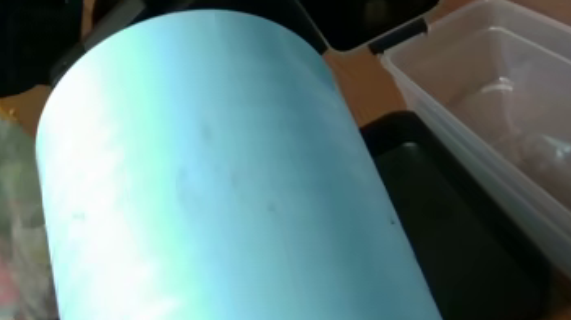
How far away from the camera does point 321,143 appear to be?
0.092m

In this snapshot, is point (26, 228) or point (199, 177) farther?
point (26, 228)

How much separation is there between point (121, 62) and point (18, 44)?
15.2 cm

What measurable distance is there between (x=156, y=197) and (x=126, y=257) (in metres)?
0.010

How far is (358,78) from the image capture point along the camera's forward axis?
756 millimetres

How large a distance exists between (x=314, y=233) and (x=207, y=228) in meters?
0.016

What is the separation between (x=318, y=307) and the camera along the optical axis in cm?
6.9

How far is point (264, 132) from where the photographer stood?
0.287 ft

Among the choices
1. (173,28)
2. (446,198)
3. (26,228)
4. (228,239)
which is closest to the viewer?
(228,239)

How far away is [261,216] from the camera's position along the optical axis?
77 mm

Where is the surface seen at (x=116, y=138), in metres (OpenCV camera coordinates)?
(-0.029, -0.004, 0.087)

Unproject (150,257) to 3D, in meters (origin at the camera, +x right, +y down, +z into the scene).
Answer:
(-0.019, 0.014, 0.073)

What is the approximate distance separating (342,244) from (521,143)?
0.516 m

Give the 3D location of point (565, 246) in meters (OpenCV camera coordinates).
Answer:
(0.192, 0.061, 0.387)

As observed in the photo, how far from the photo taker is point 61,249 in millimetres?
85

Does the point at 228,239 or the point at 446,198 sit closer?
the point at 228,239

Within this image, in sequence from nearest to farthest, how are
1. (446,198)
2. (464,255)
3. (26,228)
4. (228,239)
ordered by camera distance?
1. (228,239)
2. (464,255)
3. (446,198)
4. (26,228)

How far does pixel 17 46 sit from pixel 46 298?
3.451 feet

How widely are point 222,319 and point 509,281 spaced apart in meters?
0.423

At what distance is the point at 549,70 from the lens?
54.7 centimetres

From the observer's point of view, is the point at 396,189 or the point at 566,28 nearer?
the point at 566,28

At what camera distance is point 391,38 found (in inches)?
7.75

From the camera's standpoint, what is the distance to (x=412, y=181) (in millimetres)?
565
